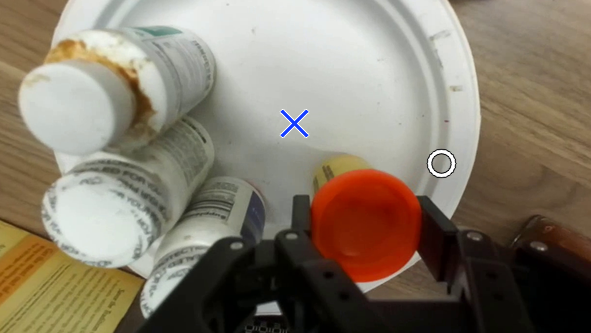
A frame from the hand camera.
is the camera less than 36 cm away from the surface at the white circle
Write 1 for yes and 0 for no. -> 1
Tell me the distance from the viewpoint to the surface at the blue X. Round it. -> 20 cm
